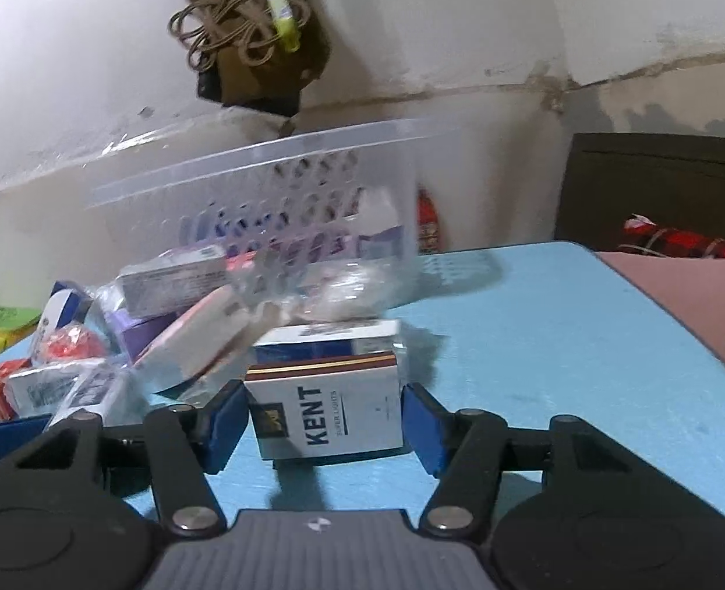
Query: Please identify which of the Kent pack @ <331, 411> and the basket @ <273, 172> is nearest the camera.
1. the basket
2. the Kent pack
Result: 2. the Kent pack
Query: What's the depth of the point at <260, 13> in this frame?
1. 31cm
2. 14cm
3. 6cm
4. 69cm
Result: 4. 69cm
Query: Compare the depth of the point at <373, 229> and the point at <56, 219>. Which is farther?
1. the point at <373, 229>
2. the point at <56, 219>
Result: 2. the point at <56, 219>
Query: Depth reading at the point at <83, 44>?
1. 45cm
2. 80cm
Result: 2. 80cm
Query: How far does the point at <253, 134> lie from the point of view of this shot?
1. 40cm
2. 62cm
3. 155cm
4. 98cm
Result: 4. 98cm
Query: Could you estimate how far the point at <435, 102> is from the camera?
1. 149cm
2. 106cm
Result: 2. 106cm
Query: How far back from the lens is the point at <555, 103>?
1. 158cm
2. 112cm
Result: 2. 112cm
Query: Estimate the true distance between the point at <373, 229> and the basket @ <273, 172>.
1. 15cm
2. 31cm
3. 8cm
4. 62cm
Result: 3. 8cm
